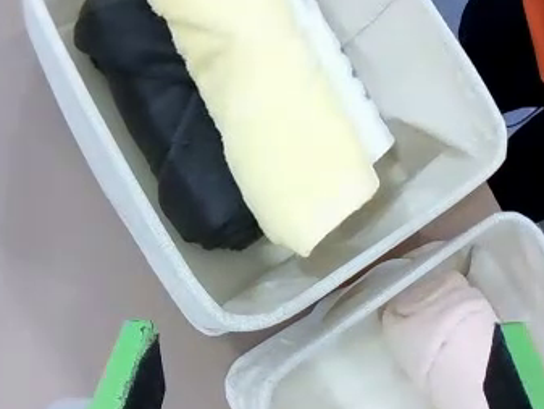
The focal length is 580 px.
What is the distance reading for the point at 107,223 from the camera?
40.9cm

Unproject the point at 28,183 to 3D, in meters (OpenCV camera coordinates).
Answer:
(-0.176, -0.014, 0.397)

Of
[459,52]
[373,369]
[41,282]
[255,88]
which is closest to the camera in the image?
[255,88]

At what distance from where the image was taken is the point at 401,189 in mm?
400

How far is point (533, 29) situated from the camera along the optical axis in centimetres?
55.1

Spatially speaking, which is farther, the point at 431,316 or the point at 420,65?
the point at 431,316

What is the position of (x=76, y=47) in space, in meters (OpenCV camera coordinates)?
(-0.135, -0.105, 0.377)

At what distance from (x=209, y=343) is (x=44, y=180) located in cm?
16.7

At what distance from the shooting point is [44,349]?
15.21 inches

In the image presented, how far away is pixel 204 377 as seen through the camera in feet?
1.36

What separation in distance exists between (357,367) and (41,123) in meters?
0.30

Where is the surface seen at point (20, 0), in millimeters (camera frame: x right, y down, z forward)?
(-199, -154, 408)

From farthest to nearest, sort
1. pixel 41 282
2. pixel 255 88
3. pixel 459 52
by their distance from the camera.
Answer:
pixel 41 282 > pixel 459 52 > pixel 255 88

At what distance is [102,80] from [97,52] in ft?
0.12

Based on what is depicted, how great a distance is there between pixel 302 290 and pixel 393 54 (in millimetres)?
170

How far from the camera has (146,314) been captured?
410 mm

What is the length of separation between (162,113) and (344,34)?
144mm

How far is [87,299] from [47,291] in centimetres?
3.0

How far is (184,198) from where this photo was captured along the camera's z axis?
1.143 feet

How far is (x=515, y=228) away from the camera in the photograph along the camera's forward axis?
0.38 metres

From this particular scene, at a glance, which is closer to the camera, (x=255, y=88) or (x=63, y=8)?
(x=255, y=88)

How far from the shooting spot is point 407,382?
18.07 inches

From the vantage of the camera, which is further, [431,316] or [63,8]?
[431,316]
